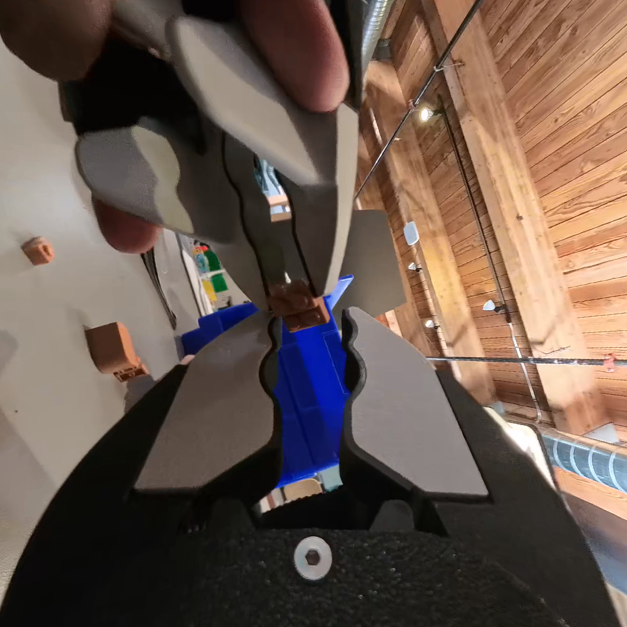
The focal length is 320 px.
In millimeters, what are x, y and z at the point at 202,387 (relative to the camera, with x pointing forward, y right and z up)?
(85, -29, -20)

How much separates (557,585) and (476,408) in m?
0.038

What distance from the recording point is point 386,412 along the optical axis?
0.258 ft

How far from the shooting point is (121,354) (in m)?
0.168

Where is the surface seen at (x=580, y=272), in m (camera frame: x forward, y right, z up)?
(2.541, 2.083, 0.309)

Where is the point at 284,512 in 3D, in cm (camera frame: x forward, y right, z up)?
(31.0, -2.8, -19.8)

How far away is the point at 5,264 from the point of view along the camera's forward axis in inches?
4.98

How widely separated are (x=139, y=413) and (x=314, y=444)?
0.954ft

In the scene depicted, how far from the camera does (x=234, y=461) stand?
6.6 centimetres

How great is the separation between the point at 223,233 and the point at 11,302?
0.278ft

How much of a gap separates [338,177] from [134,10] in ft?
0.218

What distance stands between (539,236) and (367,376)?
3242 mm

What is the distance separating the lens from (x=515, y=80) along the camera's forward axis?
2667mm

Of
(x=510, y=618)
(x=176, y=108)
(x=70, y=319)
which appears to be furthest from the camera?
(x=70, y=319)

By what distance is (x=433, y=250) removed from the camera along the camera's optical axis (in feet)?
12.797

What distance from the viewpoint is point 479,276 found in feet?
11.882

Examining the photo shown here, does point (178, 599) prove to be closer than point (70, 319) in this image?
Yes

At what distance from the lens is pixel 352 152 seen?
103mm

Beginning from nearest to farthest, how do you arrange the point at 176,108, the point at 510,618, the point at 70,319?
1. the point at 510,618
2. the point at 176,108
3. the point at 70,319

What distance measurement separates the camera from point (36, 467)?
10.6 centimetres

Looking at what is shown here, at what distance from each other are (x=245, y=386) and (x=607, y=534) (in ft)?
10.749

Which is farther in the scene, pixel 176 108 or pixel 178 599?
pixel 176 108
